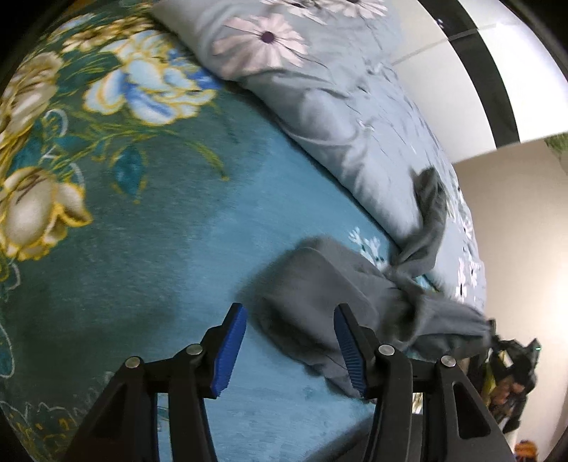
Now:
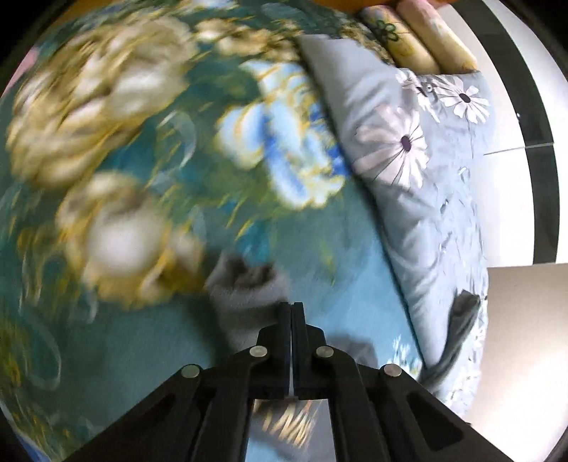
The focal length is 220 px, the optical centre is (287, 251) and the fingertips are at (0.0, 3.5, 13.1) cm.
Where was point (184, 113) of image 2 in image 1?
[58, 104]
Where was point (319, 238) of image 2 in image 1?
[196, 142]
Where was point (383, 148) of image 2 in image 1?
[242, 48]
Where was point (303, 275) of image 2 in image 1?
[185, 178]
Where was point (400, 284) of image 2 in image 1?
[327, 168]
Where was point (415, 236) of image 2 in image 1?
[311, 109]
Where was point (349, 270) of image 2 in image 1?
[245, 164]
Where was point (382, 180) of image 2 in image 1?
[248, 71]
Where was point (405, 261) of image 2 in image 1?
[314, 140]
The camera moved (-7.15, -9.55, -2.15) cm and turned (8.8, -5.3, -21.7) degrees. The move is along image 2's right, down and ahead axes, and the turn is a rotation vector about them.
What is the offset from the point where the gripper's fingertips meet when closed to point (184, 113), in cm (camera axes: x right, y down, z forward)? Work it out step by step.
Same point in image 1: (58, 104)
Lens distortion: too large to triangulate
Depth ≈ 16.1 cm
Right of the camera ≈ -9.8 cm
Down from the camera ≈ -13.0 cm
From the fingertips = (right, down, depth) − fingertips = (-9.8, -13.0, 16.1) − (0.0, 3.5, 13.1) = (-9.8, -16.5, 3.0) cm
Between the fingers? no
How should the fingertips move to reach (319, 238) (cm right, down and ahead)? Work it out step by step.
Same point in image 1: (196, 142)
Lens distortion: too large to triangulate
Depth ≈ 24.8 cm
Right of the camera = (x − centre x) × depth ÷ focal length = (319 − 287) × 24.8 ÷ 220 = 3.6 cm
Down from the camera = (y − centre y) × depth ÷ focal length = (238 − 251) × 24.8 ÷ 220 = -1.5 cm
From the fingertips = (right, down, depth) − fingertips = (3.6, -1.5, 24.8) − (0.0, 3.5, 13.1) = (3.6, -5.0, 11.7) cm
Between the fingers? no
